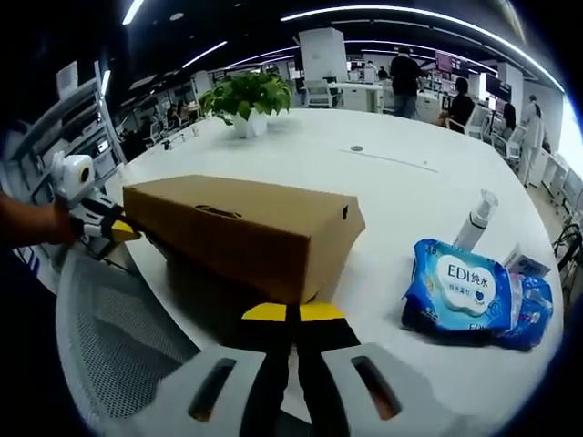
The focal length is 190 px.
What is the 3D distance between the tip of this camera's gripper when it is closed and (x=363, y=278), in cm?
13.7

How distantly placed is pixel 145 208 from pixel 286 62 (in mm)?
6504

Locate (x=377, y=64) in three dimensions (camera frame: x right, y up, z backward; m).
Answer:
(2.373, 4.214, -3.700)

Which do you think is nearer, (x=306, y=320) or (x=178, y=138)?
(x=306, y=320)

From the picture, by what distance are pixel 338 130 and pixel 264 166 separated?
358 millimetres

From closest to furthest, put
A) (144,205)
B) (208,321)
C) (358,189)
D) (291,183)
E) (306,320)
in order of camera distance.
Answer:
1. (306,320)
2. (144,205)
3. (208,321)
4. (358,189)
5. (291,183)

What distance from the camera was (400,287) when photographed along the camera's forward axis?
0.21m

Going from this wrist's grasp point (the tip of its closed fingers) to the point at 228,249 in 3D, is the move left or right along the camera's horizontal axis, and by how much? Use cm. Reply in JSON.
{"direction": "left", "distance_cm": 5.1}

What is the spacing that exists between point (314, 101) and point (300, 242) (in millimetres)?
3533

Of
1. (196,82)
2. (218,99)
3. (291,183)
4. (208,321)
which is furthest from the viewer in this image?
(196,82)

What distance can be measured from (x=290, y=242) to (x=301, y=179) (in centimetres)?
35.8

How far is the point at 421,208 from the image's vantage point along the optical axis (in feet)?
1.02

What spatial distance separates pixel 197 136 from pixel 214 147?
0.45 m

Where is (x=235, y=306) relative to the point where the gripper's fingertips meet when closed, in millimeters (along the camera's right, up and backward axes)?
(-87, -66, -99)

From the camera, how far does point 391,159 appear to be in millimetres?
464

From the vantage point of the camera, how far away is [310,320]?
81 millimetres

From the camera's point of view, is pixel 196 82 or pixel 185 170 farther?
pixel 196 82

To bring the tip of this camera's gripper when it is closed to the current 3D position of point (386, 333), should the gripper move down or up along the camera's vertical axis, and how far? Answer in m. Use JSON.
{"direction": "down", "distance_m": 0.081}

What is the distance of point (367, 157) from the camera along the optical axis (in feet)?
1.58

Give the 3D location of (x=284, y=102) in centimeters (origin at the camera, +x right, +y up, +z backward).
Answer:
(-3.1, 45.4, -67.6)

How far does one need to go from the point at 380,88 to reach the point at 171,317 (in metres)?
3.46

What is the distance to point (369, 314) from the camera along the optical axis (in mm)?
195

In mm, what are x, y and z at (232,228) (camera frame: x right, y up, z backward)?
(-35, -8, -109)

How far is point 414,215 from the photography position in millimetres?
302

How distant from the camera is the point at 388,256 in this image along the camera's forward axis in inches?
9.87

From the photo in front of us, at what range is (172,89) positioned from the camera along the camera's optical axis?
4232 mm

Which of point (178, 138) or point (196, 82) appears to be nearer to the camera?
point (178, 138)
